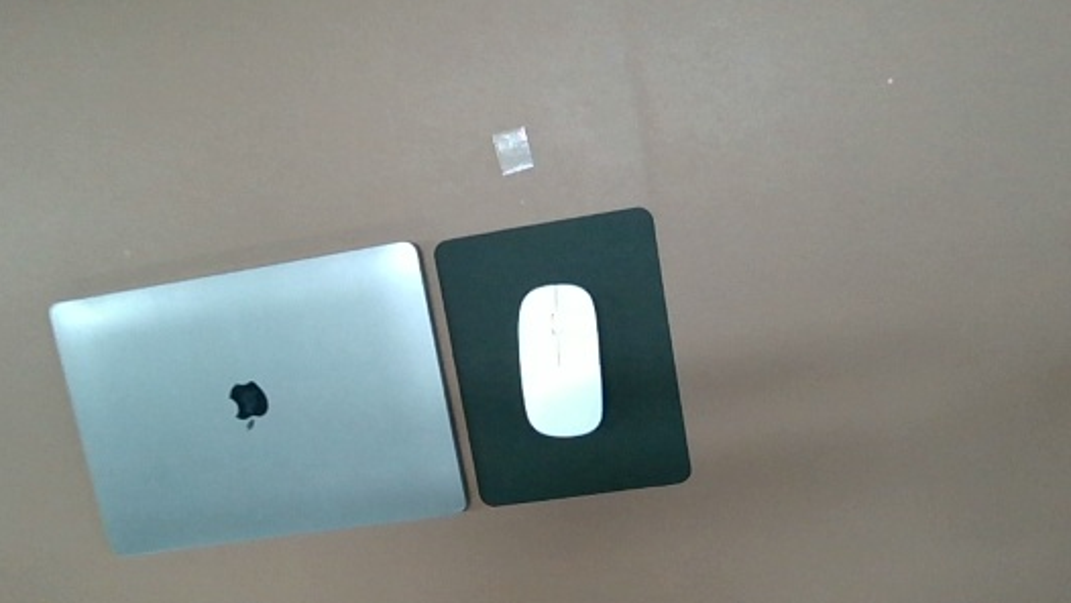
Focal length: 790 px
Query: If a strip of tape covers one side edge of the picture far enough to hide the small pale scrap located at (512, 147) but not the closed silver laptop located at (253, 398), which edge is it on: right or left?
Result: Right
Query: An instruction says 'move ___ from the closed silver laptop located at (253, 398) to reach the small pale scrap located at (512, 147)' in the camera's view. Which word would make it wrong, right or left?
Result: Left
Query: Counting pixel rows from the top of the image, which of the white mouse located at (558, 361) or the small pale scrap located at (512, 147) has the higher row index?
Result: The white mouse
